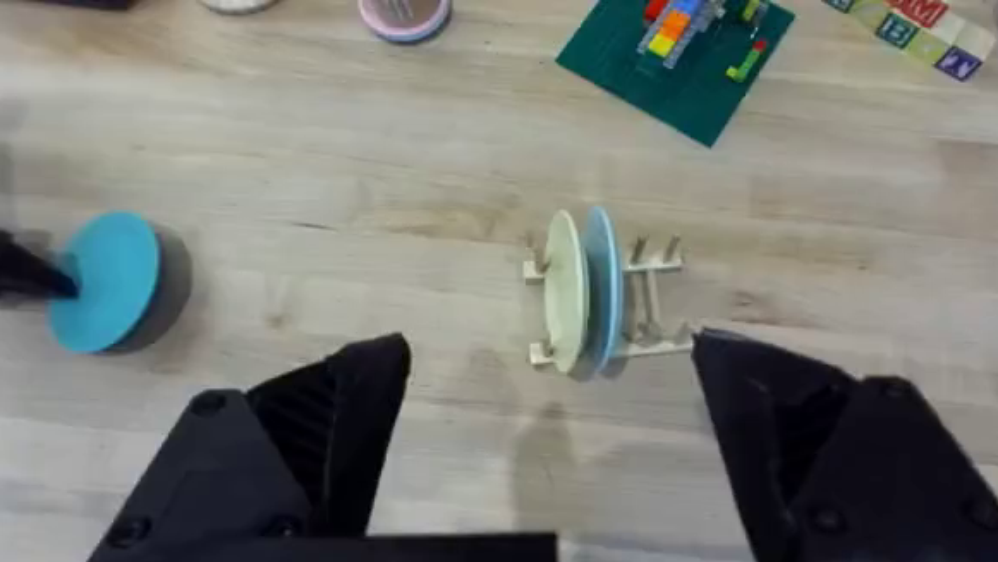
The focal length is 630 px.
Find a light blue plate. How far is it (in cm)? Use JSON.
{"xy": [110, 258], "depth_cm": 50.8}
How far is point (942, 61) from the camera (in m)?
0.56
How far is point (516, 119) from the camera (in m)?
0.55
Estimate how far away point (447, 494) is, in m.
0.47
